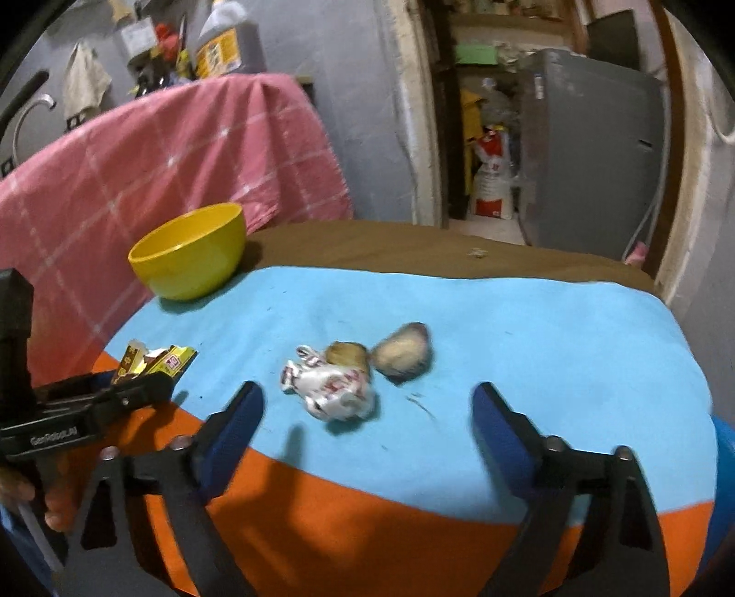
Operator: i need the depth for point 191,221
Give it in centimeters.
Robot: Its depth is about 29.7 centimeters.
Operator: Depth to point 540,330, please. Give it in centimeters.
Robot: 14.3 centimeters.
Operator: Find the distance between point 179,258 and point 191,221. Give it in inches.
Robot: My estimate is 5.0 inches.
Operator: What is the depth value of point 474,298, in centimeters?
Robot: It's about 17.5 centimeters away.
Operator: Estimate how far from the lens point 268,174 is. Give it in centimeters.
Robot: Roughly 41.0 centimeters from the viewpoint.
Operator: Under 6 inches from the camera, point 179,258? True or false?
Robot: false
